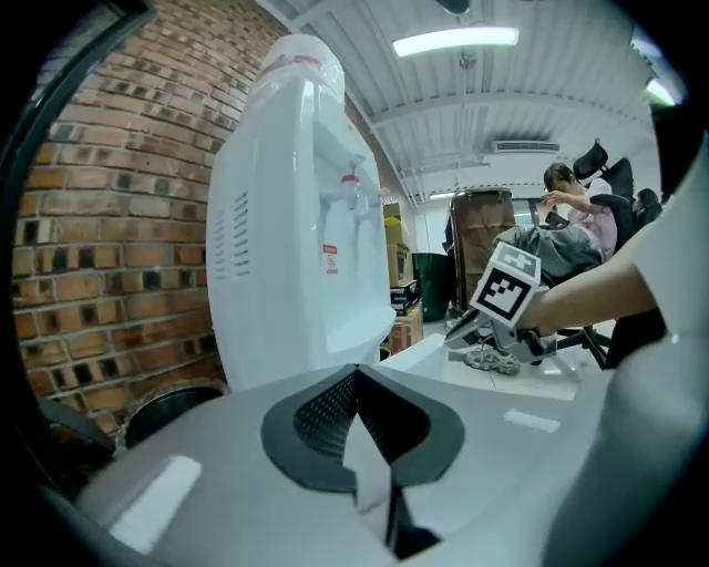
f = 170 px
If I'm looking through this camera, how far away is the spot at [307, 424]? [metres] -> ~0.061 m
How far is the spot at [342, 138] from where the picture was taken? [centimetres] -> ~21.4 cm
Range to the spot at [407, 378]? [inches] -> ~3.4 in
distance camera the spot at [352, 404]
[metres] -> ~0.096 m
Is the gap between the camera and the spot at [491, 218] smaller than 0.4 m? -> nope
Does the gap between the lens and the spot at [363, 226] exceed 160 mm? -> yep
